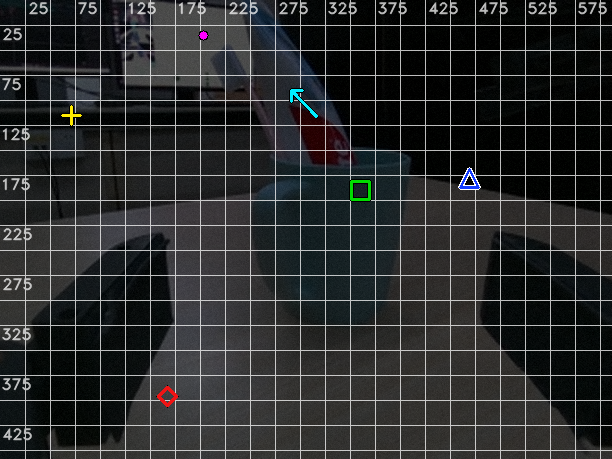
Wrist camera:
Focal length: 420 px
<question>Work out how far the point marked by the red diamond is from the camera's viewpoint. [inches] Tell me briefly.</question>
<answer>7.6 inches, roughly.</answer>
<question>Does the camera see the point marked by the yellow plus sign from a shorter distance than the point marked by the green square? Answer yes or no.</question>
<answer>no</answer>
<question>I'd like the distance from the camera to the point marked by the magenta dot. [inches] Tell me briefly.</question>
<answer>Close to 66.5 inches.</answer>
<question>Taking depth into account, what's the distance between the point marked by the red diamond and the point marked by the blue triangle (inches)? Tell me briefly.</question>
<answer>Somewhere around 56.1 inches.</answer>
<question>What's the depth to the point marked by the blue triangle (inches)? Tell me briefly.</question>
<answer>Roughly 57.1 inches.</answer>
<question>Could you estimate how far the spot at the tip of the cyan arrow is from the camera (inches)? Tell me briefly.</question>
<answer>Looks like 10.0 inches.</answer>
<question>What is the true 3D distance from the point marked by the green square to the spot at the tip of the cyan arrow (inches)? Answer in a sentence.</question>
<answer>I get 3.1 inches.</answer>
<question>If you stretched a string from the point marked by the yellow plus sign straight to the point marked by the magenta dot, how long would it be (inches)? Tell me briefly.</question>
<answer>roughly 35.4 inches</answer>
